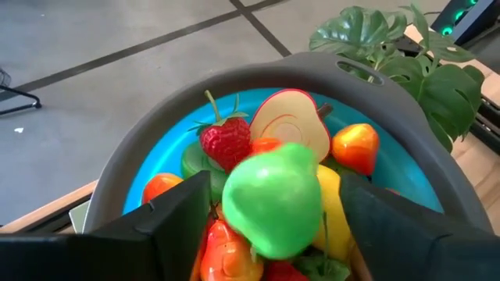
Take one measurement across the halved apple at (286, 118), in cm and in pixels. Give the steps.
Actual span ≈ 4.8 cm
Edge pixels: (258, 109), (327, 131)
Span in the image = √((327 - 258)² + (131 - 109)²) = 72 px
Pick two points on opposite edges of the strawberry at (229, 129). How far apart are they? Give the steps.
Actual span ≈ 3.0 cm
Edge pixels: (199, 135), (248, 126)
Span in the image = √((248 - 199)² + (135 - 126)²) = 50 px
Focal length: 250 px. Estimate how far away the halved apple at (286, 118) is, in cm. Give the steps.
Depth = focal length · actual span / span in the image = 250 · 4.8 / 72 = 16.7 cm
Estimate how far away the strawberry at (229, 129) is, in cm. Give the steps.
Depth = focal length · actual span / span in the image = 250 · 3.0 / 50 = 15.0 cm
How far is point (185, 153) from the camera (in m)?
0.160
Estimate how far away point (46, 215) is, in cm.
32.2
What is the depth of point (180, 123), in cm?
16.3
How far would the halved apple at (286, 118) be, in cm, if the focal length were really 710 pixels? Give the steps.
Depth = focal length · actual span / span in the image = 710 · 4.8 / 72 = 47.3 cm
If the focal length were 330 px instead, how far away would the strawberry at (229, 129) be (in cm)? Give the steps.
Depth = focal length · actual span / span in the image = 330 · 3.0 / 50 = 19.8 cm
